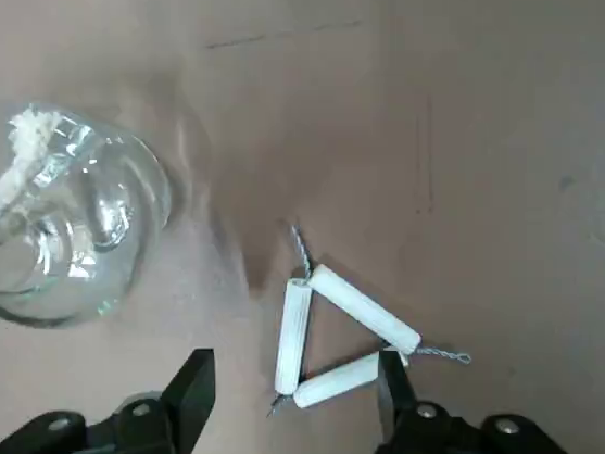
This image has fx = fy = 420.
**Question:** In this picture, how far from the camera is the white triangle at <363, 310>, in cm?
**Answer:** 18 centimeters

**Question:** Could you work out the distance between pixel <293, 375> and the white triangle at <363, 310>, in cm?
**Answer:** 5 centimeters

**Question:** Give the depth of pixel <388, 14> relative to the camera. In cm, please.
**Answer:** 15 centimeters

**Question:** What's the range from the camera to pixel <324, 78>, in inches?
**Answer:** 6 inches

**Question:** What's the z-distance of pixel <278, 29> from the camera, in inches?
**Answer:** 6 inches

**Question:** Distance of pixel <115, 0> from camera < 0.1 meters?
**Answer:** no

